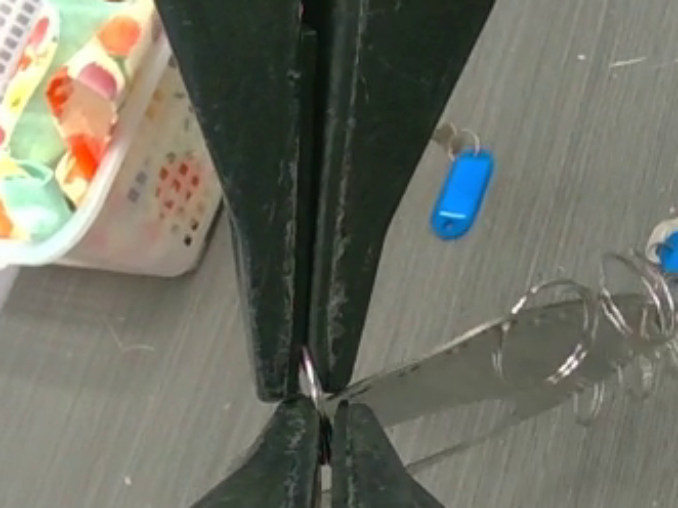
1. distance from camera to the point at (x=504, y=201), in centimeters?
about 42.3 cm
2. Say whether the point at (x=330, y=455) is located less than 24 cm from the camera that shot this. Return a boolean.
true
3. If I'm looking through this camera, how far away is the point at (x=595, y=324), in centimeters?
about 36.4 cm
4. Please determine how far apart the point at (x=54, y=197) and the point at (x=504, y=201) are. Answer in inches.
about 8.5 in
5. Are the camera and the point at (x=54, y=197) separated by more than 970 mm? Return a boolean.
false
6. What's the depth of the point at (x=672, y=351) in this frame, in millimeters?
about 339 mm
